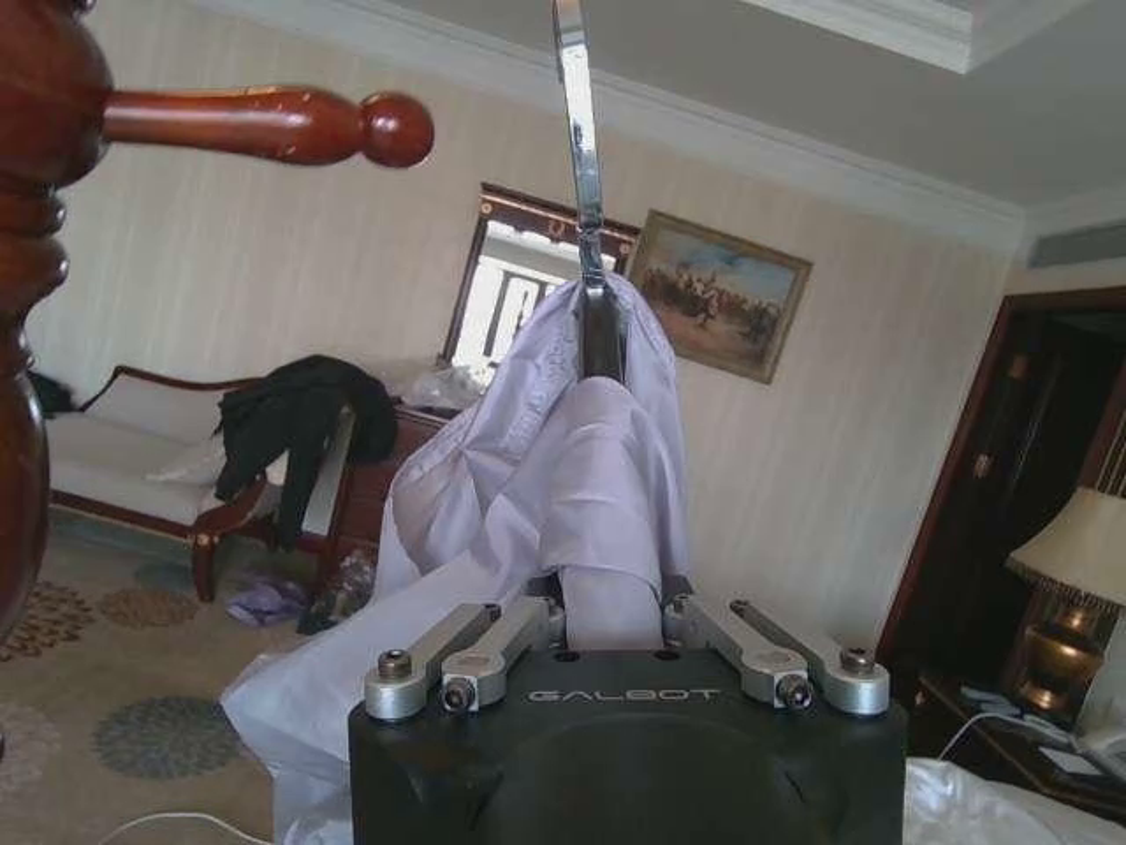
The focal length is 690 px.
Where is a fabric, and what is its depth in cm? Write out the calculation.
Location: (284, 412)
Edges: (227, 501), (362, 371)
Size in pixels = sqrt((362 - 227)^2 + (501 - 371)^2) = 187 px
True size: about 69.4 cm
Distance = focal length * true size / size in pixels = 690 * 69.4 / 187 = 256.1 cm
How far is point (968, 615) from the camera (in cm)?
334.6
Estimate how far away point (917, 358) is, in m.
3.38
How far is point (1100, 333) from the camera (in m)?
3.07
